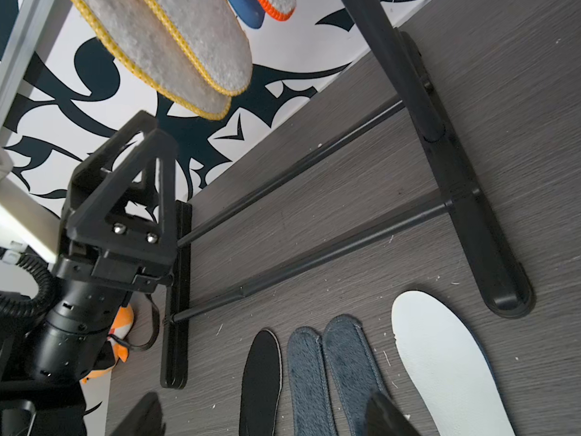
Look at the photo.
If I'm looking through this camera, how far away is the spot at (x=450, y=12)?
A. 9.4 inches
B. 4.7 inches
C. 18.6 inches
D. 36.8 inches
C. 18.6 inches
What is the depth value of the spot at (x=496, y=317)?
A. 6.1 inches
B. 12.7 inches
B. 12.7 inches
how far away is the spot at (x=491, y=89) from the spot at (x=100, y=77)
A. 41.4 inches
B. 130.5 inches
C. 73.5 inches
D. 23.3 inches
D. 23.3 inches
